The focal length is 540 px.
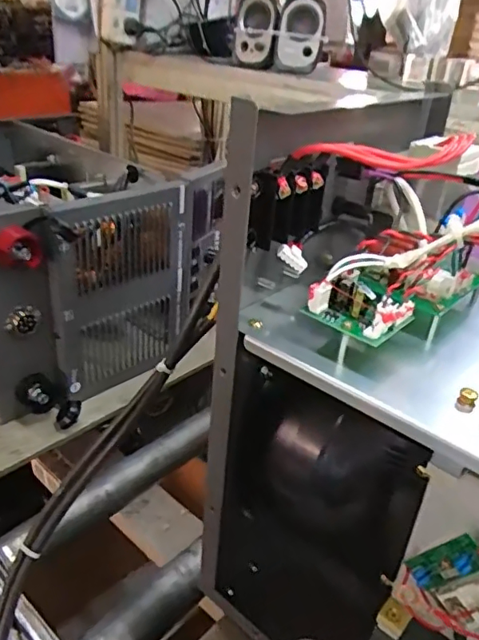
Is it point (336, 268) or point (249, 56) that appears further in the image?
point (249, 56)

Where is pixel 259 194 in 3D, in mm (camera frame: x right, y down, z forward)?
(12, -78, 334)

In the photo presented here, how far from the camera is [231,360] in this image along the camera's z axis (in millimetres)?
374

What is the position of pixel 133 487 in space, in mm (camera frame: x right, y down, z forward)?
(-131, 207, 665)

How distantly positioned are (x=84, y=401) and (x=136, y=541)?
26.3 cm

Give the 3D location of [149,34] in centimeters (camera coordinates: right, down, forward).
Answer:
(-18.6, -59.1, 111.1)

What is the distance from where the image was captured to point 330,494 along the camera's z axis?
44.0cm

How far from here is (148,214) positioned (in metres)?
0.693

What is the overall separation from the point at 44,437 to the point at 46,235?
0.856 ft

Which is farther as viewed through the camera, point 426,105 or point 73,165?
point 73,165

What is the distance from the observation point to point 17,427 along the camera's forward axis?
69.2 cm

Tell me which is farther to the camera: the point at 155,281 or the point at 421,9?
the point at 421,9

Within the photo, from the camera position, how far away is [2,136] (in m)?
0.997

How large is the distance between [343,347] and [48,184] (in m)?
0.580

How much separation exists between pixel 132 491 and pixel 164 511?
24.0 centimetres

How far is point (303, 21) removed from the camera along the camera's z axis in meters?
0.916

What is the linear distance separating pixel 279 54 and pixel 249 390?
0.719 meters

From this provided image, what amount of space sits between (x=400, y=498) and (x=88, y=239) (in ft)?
1.491

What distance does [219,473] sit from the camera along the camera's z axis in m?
0.425

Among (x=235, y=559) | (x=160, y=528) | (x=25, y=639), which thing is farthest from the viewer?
(x=160, y=528)

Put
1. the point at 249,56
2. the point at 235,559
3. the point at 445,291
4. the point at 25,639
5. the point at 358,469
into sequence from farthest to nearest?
1. the point at 249,56
2. the point at 235,559
3. the point at 25,639
4. the point at 358,469
5. the point at 445,291

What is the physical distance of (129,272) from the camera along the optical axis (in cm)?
73.1

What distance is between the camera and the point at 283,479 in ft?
1.522
